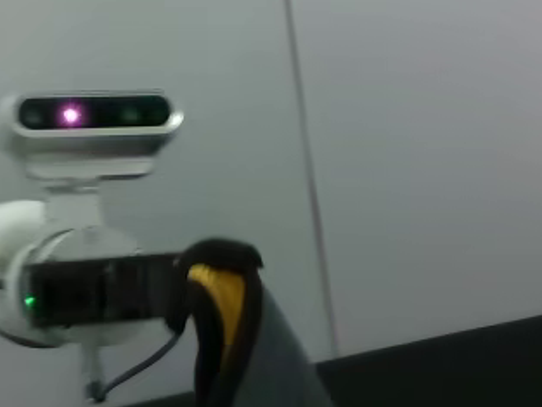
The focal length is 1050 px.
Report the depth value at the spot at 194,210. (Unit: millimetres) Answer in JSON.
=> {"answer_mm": 841}
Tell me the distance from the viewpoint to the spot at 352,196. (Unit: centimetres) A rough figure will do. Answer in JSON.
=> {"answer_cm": 87}
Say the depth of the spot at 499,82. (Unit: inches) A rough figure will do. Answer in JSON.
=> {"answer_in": 34}
